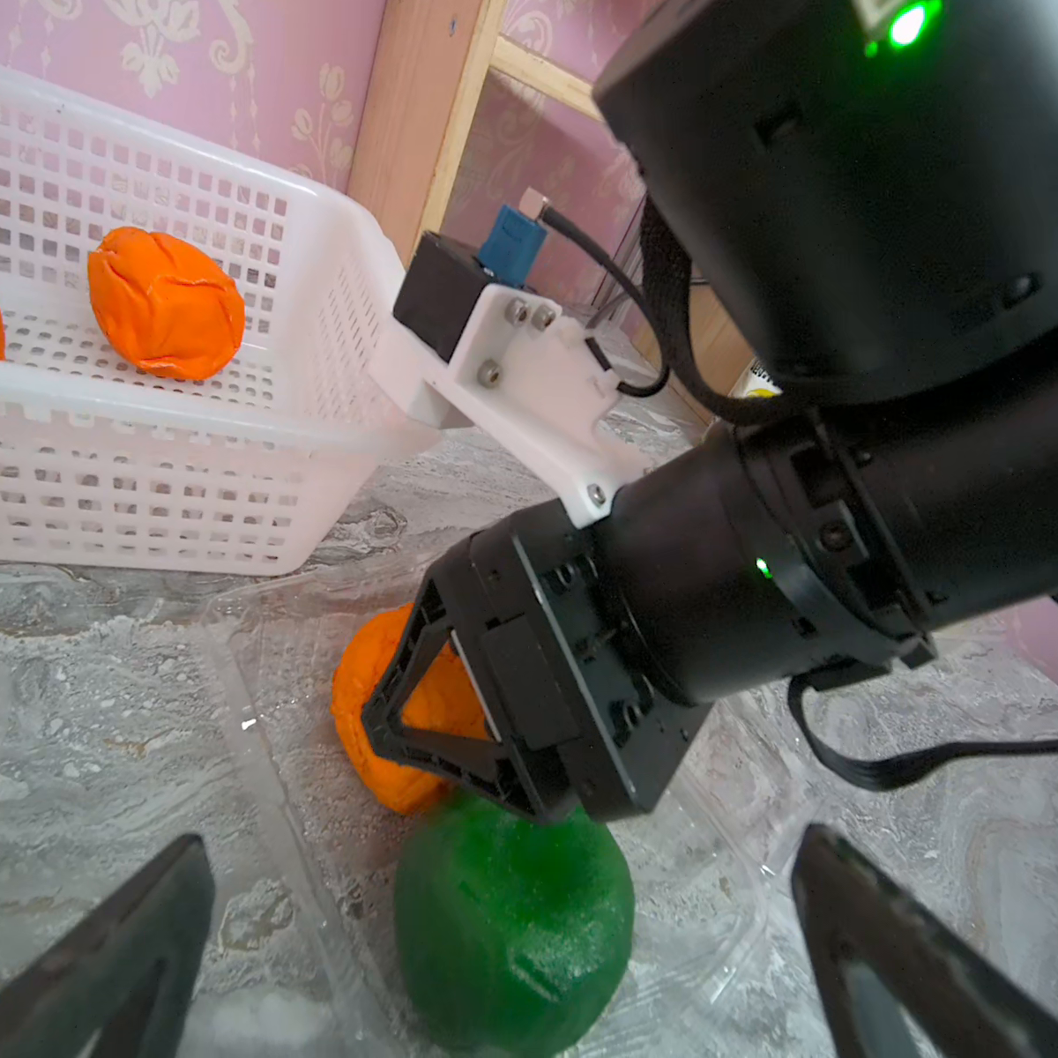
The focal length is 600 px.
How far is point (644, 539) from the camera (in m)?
0.14
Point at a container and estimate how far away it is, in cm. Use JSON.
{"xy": [279, 629], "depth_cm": 26.0}
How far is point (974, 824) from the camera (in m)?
0.35
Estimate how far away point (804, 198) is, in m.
0.08
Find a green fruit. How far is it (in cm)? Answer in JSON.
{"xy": [515, 897], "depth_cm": 15.3}
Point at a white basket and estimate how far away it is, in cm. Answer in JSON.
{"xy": [45, 457], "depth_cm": 18.7}
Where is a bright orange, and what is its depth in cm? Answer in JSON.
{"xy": [168, 306], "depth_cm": 31.0}
